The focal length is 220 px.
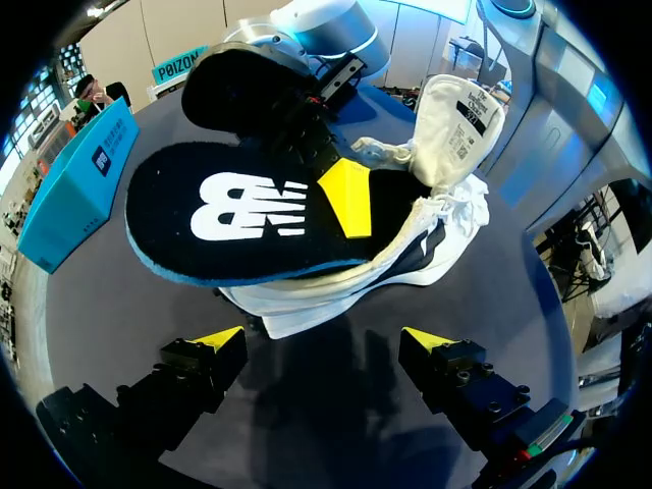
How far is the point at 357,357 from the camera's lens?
17.0cm

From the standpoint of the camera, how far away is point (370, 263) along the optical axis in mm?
110

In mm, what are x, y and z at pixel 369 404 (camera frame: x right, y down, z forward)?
(39, 136, 150)

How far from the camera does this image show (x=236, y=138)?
30.9cm

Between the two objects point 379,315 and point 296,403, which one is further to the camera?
point 379,315

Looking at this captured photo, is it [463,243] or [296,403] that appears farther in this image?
[463,243]

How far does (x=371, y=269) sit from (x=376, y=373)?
4.47 inches

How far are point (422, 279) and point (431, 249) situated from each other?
1.58 inches

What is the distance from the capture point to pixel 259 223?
73 millimetres

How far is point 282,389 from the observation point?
6.10 inches

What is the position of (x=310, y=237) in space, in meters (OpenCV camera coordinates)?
(-0.006, -0.005, 0.088)

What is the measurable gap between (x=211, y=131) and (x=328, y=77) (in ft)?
1.069

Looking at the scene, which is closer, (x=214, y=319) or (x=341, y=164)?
(x=341, y=164)

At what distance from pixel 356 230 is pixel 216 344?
87mm

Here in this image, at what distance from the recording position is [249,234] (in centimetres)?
6.9

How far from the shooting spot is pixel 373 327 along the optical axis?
18.3 centimetres

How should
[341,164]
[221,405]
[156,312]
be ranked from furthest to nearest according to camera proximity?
[156,312] > [221,405] > [341,164]

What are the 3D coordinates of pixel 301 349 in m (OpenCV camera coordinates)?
(-0.020, 0.087, 0.173)

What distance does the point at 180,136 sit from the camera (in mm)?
327

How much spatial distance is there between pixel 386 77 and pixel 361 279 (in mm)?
2693

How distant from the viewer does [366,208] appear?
112 millimetres

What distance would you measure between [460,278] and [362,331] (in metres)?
0.128

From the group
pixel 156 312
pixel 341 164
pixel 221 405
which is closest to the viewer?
pixel 341 164
